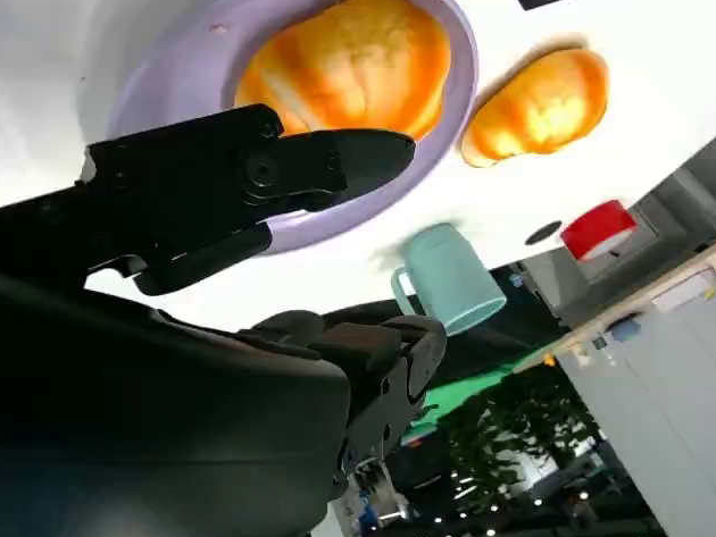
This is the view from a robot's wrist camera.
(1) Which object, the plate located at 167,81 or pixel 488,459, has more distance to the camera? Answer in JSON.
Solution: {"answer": "pixel 488,459"}
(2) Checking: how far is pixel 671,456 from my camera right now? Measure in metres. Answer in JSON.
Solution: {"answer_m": 2.02}
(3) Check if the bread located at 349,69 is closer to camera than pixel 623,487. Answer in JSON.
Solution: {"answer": true}
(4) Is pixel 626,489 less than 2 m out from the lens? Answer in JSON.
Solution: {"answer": false}
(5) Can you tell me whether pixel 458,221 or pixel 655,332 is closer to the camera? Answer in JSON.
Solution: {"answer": "pixel 458,221"}
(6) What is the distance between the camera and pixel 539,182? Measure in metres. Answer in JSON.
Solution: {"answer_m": 0.46}
